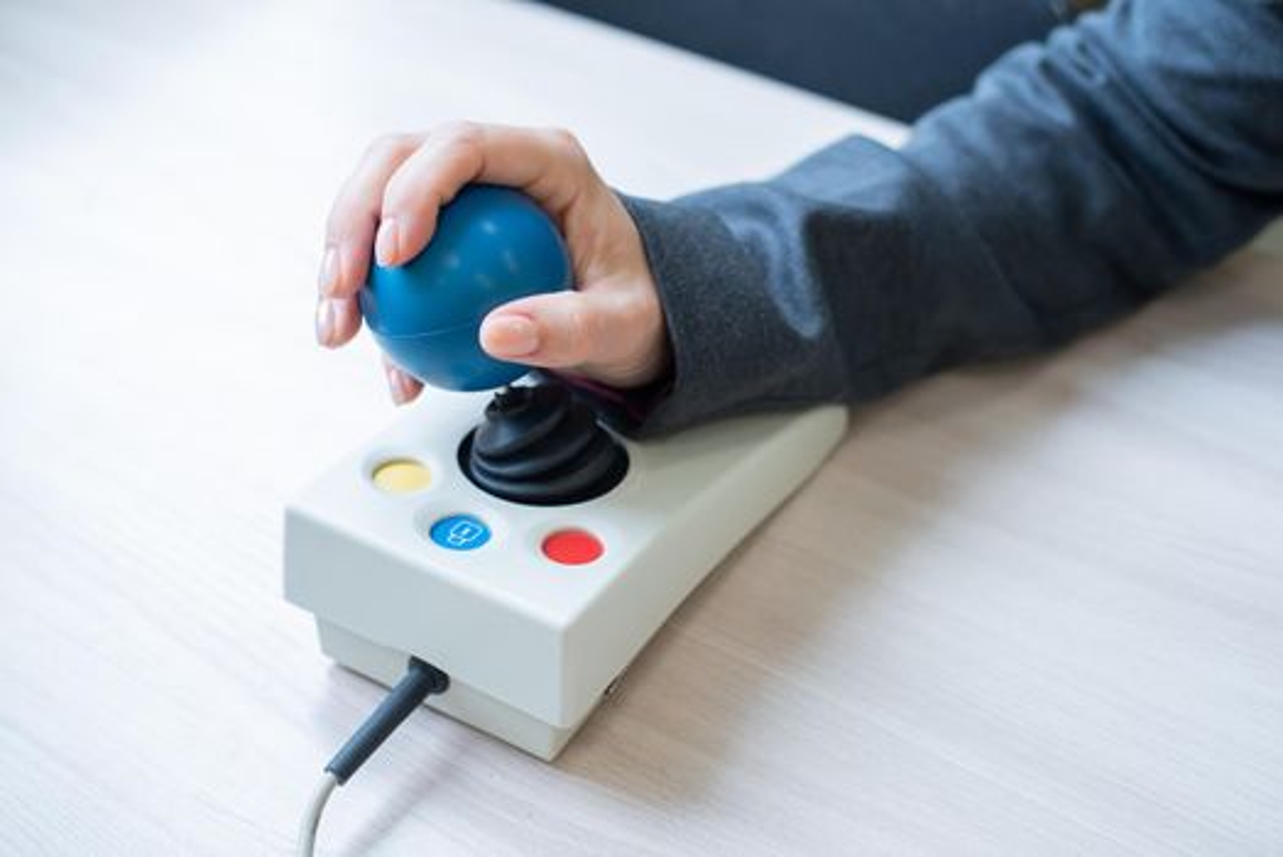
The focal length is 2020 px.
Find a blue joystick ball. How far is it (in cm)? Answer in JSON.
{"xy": [463, 287], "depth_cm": 64.9}
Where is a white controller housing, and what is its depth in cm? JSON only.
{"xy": [510, 581], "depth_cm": 64.8}
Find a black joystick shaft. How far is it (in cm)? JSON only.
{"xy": [542, 449], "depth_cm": 69.1}
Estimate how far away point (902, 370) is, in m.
0.843
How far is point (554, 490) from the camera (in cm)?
69.1
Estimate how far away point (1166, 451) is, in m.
0.823
